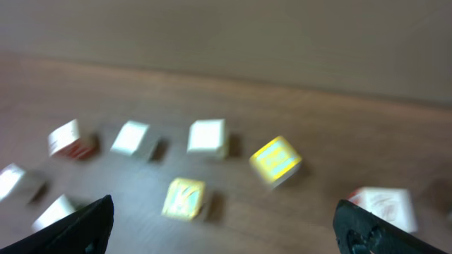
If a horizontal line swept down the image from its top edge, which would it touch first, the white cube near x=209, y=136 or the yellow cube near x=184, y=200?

The white cube.

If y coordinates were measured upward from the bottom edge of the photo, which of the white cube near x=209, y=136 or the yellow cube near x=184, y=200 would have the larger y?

The white cube.

